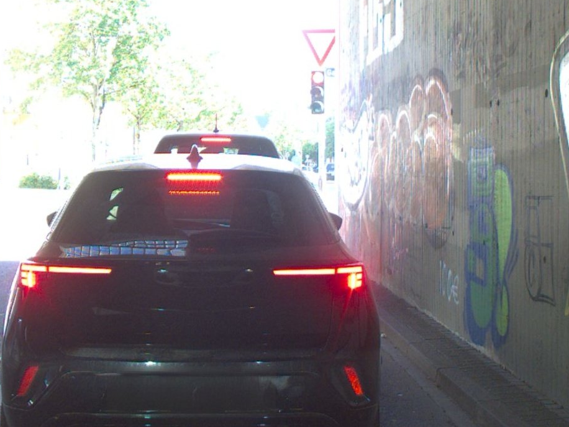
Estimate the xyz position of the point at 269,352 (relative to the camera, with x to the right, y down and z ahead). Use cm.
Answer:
(-6, 56, 429)

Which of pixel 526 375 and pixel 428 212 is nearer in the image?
pixel 526 375

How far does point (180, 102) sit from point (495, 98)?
6167 cm

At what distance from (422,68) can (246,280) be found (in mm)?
6207

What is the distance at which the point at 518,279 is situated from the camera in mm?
7076

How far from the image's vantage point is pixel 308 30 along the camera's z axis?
19.6m

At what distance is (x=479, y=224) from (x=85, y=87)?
57013mm

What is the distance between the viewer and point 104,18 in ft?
178

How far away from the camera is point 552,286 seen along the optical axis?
251 inches

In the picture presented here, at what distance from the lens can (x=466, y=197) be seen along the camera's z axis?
8442 mm

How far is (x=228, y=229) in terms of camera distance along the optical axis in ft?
14.3

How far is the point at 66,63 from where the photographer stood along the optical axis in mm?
53392

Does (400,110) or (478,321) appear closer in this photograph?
(478,321)

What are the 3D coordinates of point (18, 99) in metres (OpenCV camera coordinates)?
(-16.88, -6.91, 62.88)

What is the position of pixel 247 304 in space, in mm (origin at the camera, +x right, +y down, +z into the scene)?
(-157, 365, 4251)

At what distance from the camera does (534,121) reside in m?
6.73

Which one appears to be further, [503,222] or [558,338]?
[503,222]

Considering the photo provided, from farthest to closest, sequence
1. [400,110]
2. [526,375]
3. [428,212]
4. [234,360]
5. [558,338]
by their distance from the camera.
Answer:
[400,110] > [428,212] > [526,375] > [558,338] > [234,360]

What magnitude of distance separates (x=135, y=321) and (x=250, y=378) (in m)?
0.56

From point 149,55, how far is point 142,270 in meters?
51.7

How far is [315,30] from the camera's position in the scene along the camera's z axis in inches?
771

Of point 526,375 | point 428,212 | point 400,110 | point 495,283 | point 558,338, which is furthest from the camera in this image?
point 400,110

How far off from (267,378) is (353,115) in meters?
10.3
